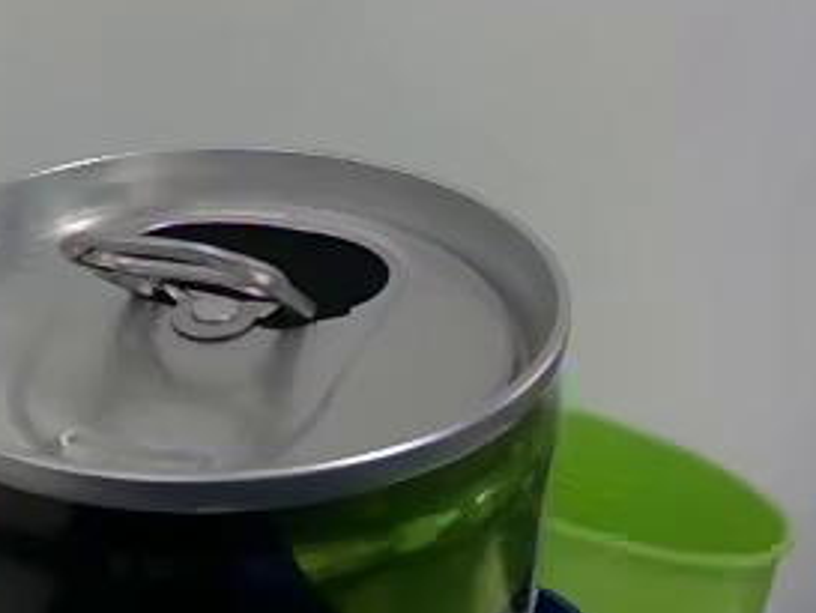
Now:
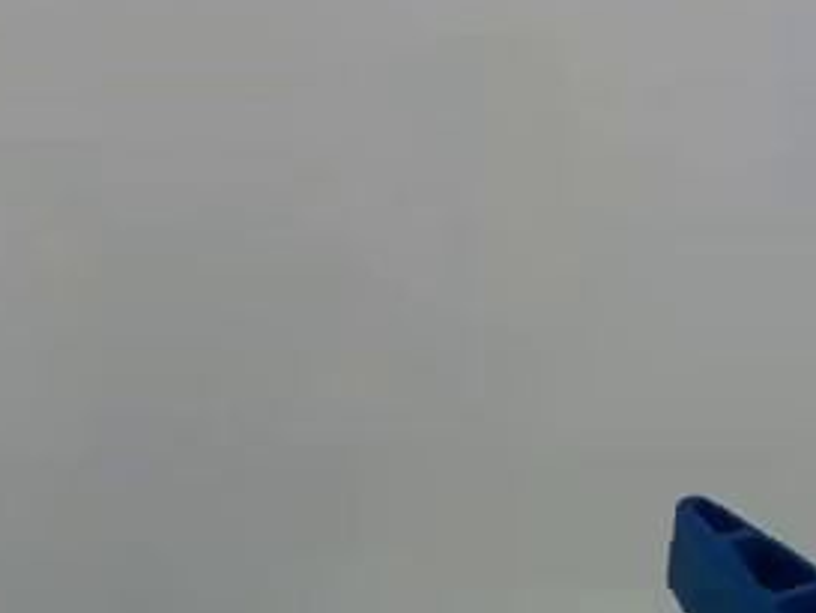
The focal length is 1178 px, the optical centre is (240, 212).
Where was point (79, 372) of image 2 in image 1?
[97, 20]
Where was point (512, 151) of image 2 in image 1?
out of view
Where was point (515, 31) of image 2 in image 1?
out of view
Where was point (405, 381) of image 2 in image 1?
[254, 77]
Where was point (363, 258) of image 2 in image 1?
out of view
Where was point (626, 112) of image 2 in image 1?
out of view
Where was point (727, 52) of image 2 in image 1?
out of view
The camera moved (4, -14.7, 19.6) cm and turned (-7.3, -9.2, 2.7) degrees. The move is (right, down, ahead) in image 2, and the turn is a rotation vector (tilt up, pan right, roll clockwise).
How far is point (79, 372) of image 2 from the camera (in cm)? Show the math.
In image 1: (97, 20)
Lens distortion: small
With the camera's turn undone = (97, 20) rotated by (7.3, 9.2, -2.7) degrees = (273, -134)
Shift in y = -134 - 372 = -506 px
Pixels from centre = -134 - 212 = -346 px
Depth = (focal length * move down - pixels from centre * move ahead) / shift = (1178 * (-14.7) - (-346) * 19.6) / (-506) = (-17316.6 - (-6781.6)) / (-506) = -10535 / (-506) = 20.8 cm
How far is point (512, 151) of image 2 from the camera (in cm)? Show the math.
In image 1: out of view, so can't triangulate
Estimated depth: about 23.6 cm
